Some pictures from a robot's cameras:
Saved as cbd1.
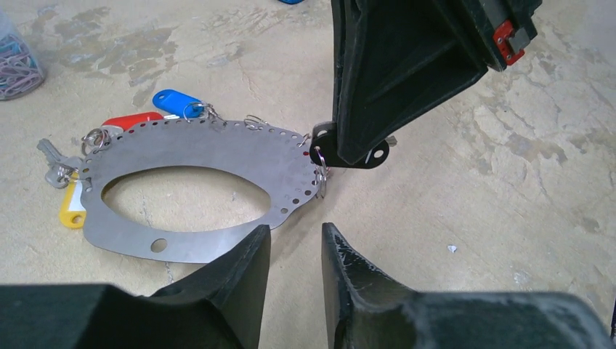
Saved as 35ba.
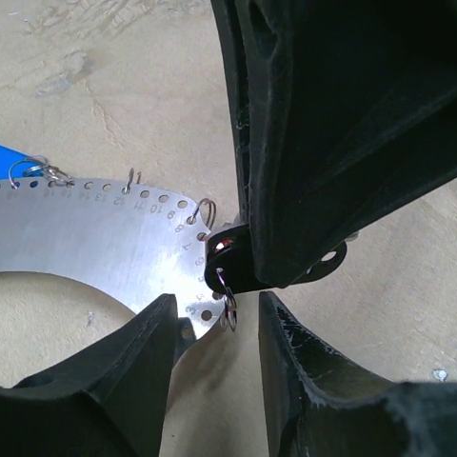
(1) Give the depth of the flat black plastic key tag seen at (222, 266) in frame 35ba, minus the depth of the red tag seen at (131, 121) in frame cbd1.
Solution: -0.125 m.
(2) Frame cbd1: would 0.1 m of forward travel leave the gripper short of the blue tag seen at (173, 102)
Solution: Yes.
